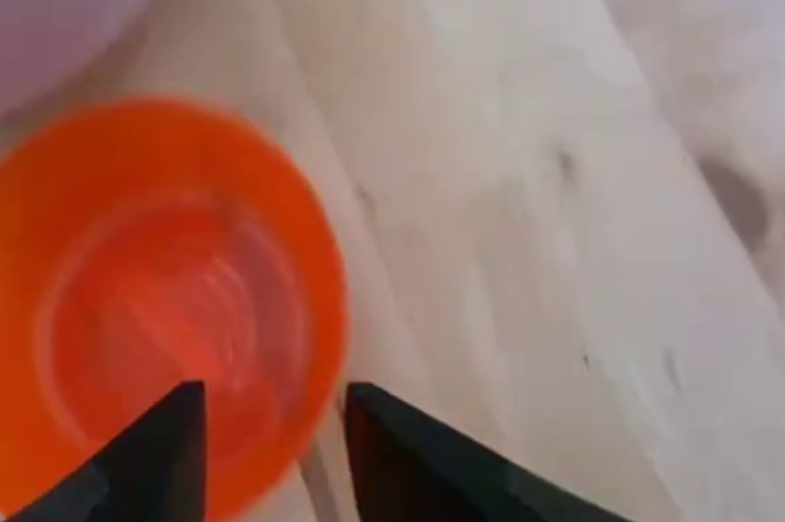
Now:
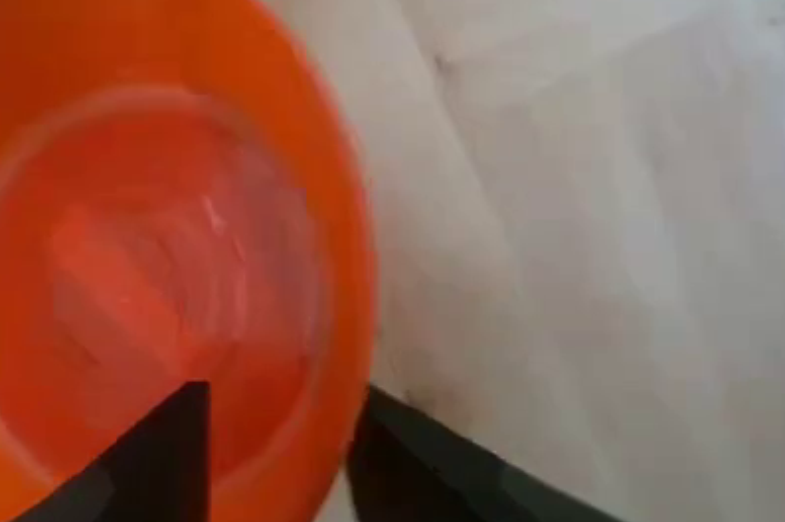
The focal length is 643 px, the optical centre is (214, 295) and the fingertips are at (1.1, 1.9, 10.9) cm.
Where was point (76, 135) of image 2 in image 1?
[127, 227]
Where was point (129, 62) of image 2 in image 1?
[172, 181]
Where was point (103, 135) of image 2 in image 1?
[152, 226]
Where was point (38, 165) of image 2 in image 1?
[99, 245]
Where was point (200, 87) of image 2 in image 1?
[223, 195]
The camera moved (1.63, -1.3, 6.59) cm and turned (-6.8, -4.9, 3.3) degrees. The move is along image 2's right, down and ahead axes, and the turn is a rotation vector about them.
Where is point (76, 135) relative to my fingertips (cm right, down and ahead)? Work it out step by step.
Same point in image 1: (127, 227)
Lens distortion: small
With the camera's turn undone = (127, 227) rotated by (6.8, 4.9, -3.3) degrees = (175, 153)
Parallax in x = 175 − 76 = 99 px
Pixels from centre = 175 − 214 = -39 px
Depth = (focal length × move right − pixels from centre × move ahead) / parallax = (643 × 1.63 − (-39) × 6.59) / 99 = (1048.09 − (-257.01)) / 99 = 1305.1 / 99 = 13.2 cm
Right of the camera = (x − centre x) × depth / focal length = (76 − 214) × 13.2 / 643 = -2.8 cm
Down from the camera = (y − centre y) × depth / focal length = (135 − 295) × 13.2 / 643 = -3.3 cm
From the fingertips = (right, down, depth) − fingertips = (-2.8, -3.3, 13.2) − (1.1, 1.9, 10.9) = (-3.9, -5.2, 2.3) cm
If I closed now, would that point be between the fingertips? no
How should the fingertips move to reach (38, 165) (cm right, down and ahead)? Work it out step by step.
Same point in image 1: (99, 245)
Lens distortion: small
With the camera's turn undone = (99, 245) rotated by (6.8, 4.9, -3.3) degrees = (149, 173)
Parallax in x = 149 − 38 = 111 px
Pixels from centre = 149 − 214 = -65 px
Depth = (focal length × move right − pixels from centre × move ahead) / parallax = (643 × 1.63 − (-65) × 6.59) / 111 = (1048.09 − (-428.35)) / 111 = 1476.44 / 111 = 13.3 cm
Right of the camera = (x − centre x) × depth / focal length = (38 − 214) × 13.3 / 643 = -3.6 cm
Down from the camera = (y − centre y) × depth / focal length = (165 − 295) × 13.3 / 643 = -2.7 cm
From the fingertips = (right, down, depth) − fingertips = (-3.6, -2.7, 13.3) − (1.1, 1.9, 10.9) = (-4.7, -4.6, 2.4) cm
If I closed now, would that point be between the fingertips? no
